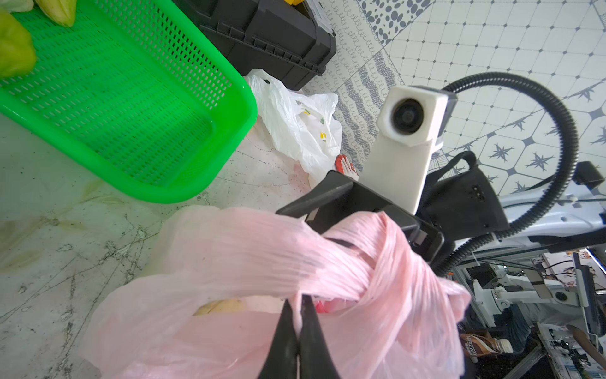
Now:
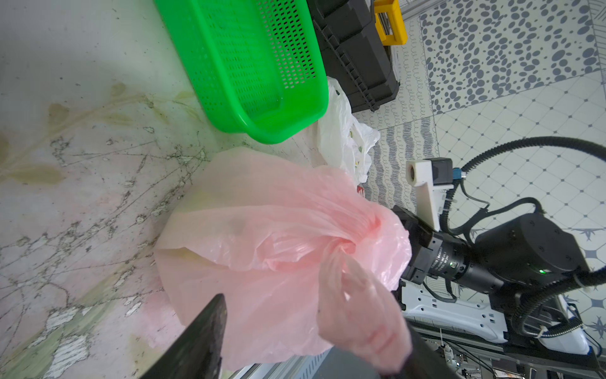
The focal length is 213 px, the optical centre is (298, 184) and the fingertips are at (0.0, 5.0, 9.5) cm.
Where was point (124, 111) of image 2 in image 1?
[25, 248]
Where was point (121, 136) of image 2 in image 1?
[34, 275]
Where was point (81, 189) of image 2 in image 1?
[11, 355]
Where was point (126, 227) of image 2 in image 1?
[83, 358]
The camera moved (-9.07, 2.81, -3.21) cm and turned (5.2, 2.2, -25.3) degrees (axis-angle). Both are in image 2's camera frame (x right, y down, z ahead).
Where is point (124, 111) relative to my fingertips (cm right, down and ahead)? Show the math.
Same point in image 1: (25, 248)
Lens distortion: small
Without the rotation = (25, 248) rotated by (-5.2, -2.2, 25.3) degrees = (-5, 139)
Disparity in x = -5 - 124 = -129 px
Pixels from centre = -5 - 298 = -303 px
Depth = (focal length × move right - pixels from centre × move ahead) / disparity = (213 × (-9.07) - (-303) × (-3.21)) / (-129) = (-1931.91 - 972.63) / (-129) = -2904.54 / (-129) = 22.5 cm
Right of the camera ≈ -18.4 cm
Down from the camera ≈ -7.2 cm
Offset = (right, down, depth) - fingertips = (-18.4, -7.2, 22.5) - (0.0, 5.0, 9.5) = (-18.4, -12.2, 13.0) cm
Would closing now pinch that exact spot? no
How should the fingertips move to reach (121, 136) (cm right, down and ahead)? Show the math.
Same point in image 1: (34, 275)
Lens distortion: small
Without the rotation = (34, 275) rotated by (-5.2, -2.2, 25.3) degrees = (-12, 169)
Disparity in x = -12 - 121 = -133 px
Pixels from centre = -12 - 298 = -310 px
Depth = (focal length × move right - pixels from centre × move ahead) / disparity = (213 × (-9.07) - (-310) × (-3.21)) / (-133) = (-1931.91 - 995.1) / (-133) = -2927.01 / (-133) = 22.0 cm
Right of the camera ≈ -18.3 cm
Down from the camera ≈ -4.7 cm
Offset = (right, down, depth) - fingertips = (-18.3, -4.7, 22.0) - (0.0, 5.0, 9.5) = (-18.3, -9.7, 12.5) cm
Would closing now pinch that exact spot? no
